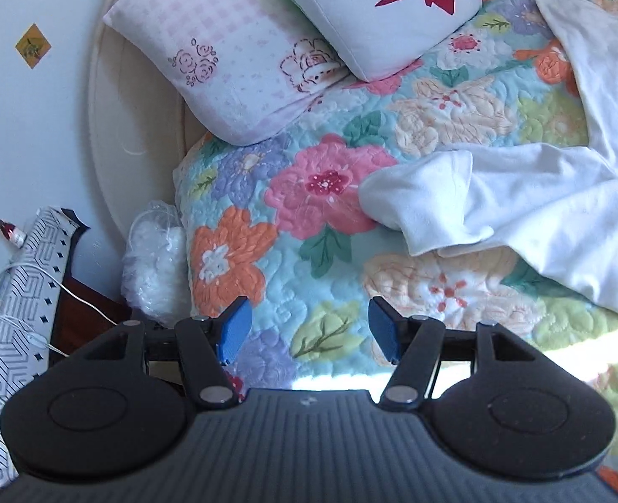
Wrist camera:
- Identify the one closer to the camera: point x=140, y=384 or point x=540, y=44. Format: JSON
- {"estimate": "point x=140, y=384"}
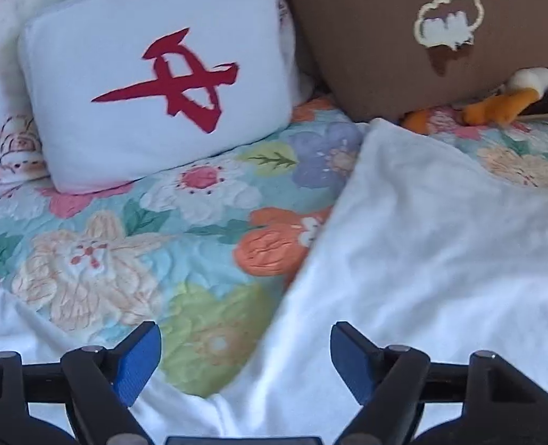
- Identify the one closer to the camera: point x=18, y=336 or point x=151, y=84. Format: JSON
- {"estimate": "point x=18, y=336"}
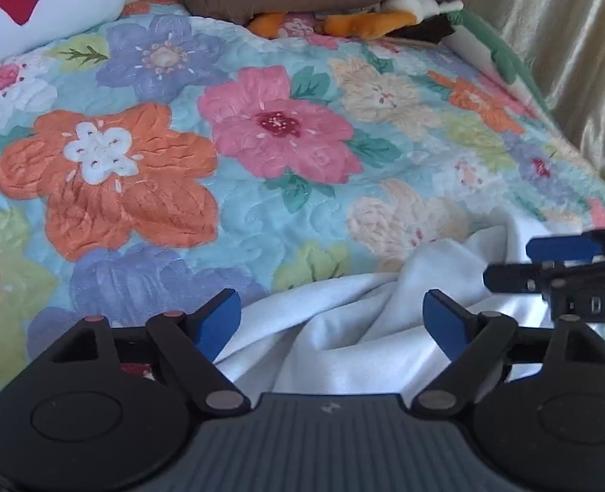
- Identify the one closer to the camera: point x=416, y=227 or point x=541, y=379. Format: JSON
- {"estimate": "point x=541, y=379"}
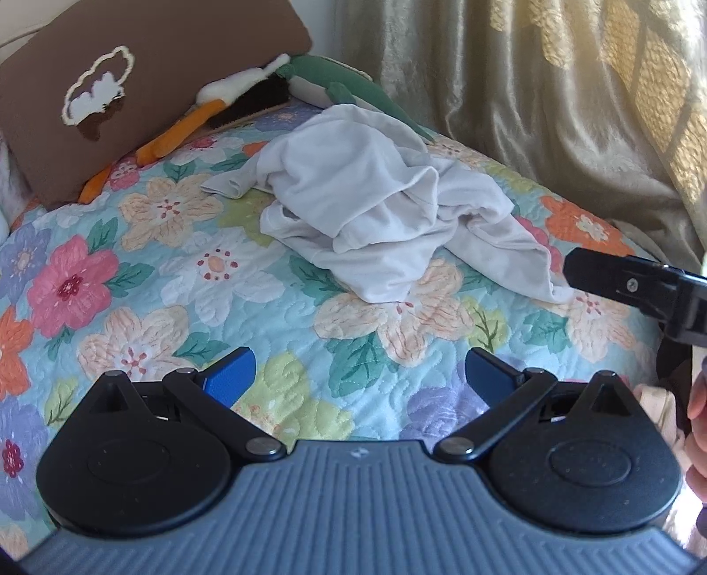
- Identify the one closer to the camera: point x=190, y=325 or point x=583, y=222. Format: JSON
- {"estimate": "point x=190, y=325"}
